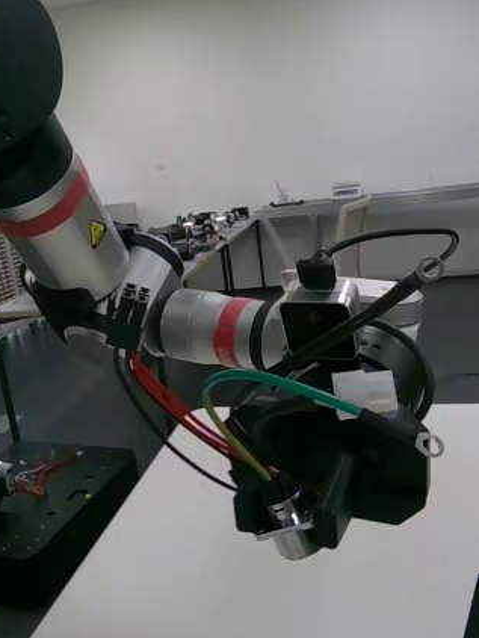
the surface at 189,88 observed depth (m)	4.6
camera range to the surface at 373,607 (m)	0.7
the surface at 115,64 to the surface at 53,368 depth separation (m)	1.0
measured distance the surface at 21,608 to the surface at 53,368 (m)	2.1
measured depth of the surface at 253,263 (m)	4.8
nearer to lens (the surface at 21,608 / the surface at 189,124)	surface at 21,608
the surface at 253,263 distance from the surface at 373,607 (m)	4.2
